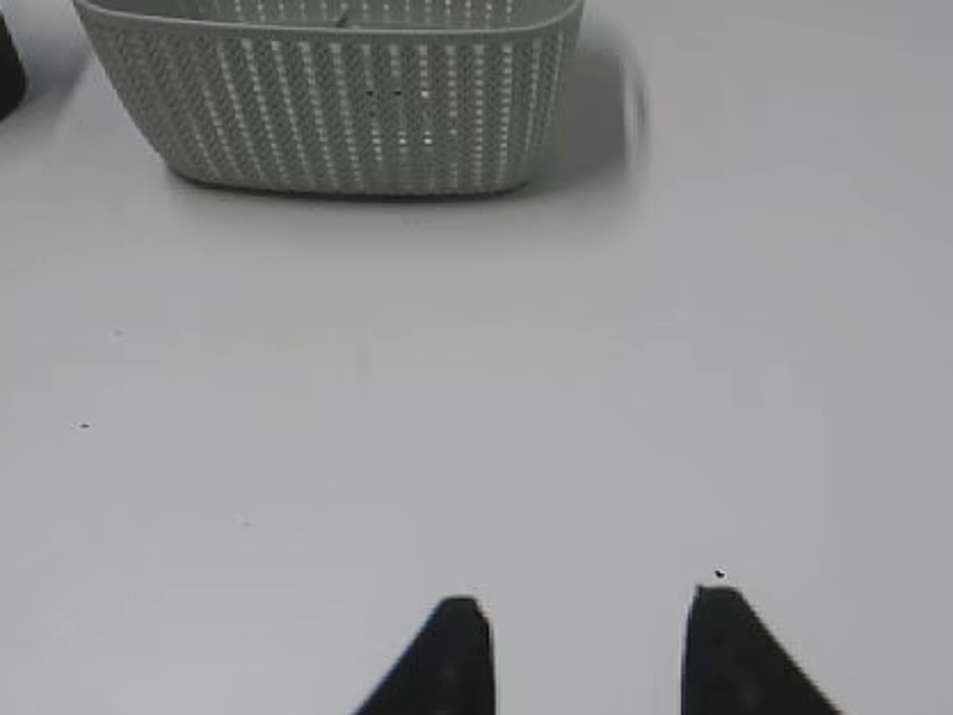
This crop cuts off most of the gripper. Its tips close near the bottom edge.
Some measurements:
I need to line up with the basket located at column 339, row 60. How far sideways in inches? 3.5 inches to the left.
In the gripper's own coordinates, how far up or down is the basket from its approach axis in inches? 1.2 inches up.
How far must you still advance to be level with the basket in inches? 13.8 inches.
